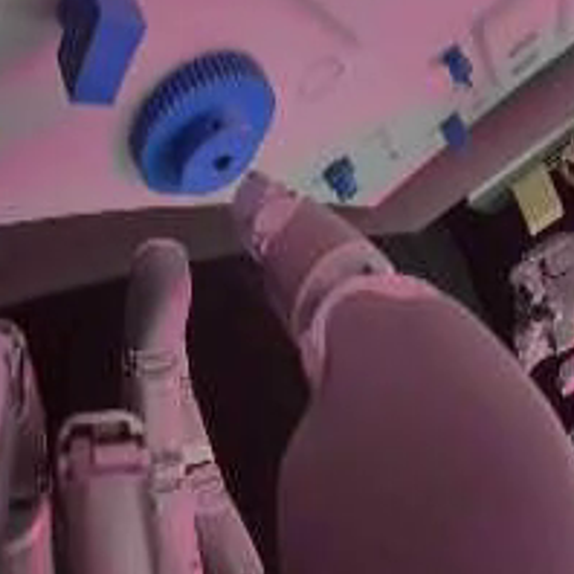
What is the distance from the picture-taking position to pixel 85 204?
16.3 cm

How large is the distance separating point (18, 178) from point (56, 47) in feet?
0.16

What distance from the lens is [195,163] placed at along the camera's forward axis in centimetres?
14.5

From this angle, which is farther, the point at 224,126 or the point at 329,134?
the point at 329,134

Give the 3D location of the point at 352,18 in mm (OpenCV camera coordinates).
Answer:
(27, -91, 153)

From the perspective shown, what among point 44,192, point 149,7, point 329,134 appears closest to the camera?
point 149,7

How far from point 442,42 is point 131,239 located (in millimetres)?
204

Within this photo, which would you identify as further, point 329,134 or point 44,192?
point 329,134

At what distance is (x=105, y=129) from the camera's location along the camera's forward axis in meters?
0.14

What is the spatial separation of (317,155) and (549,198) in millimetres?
1982

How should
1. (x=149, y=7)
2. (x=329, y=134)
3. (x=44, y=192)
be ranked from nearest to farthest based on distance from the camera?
(x=149, y=7) → (x=44, y=192) → (x=329, y=134)

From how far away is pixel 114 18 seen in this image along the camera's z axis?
7.5 centimetres

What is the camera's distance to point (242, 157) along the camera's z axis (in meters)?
0.16

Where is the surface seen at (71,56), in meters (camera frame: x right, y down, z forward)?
(-0.051, -0.046, 0.082)

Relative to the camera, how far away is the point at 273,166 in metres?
0.24

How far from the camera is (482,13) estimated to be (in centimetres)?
19.6

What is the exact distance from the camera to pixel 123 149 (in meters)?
0.15

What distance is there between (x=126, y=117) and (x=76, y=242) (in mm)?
83

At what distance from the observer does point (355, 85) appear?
20.5 cm

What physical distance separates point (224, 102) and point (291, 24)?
3.6 centimetres

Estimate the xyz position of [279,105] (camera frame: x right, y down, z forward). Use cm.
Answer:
(-0.3, -7.1, 18.8)

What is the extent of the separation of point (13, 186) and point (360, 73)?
16.7 centimetres
